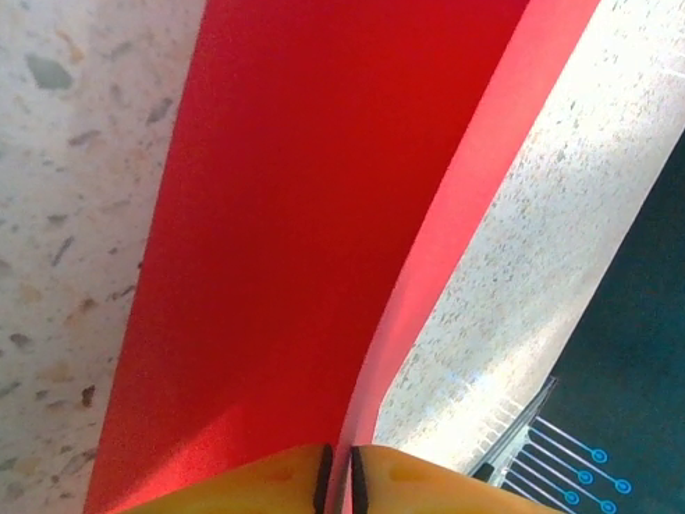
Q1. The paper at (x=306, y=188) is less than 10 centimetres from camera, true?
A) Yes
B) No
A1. A) Yes

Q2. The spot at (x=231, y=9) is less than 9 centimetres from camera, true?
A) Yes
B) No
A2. A) Yes

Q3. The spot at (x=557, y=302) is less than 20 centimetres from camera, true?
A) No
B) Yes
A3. A) No

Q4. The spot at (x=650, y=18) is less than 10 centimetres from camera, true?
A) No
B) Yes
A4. A) No

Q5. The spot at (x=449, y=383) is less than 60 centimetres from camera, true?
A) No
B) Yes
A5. B) Yes

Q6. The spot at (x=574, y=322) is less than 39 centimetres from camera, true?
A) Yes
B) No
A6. B) No

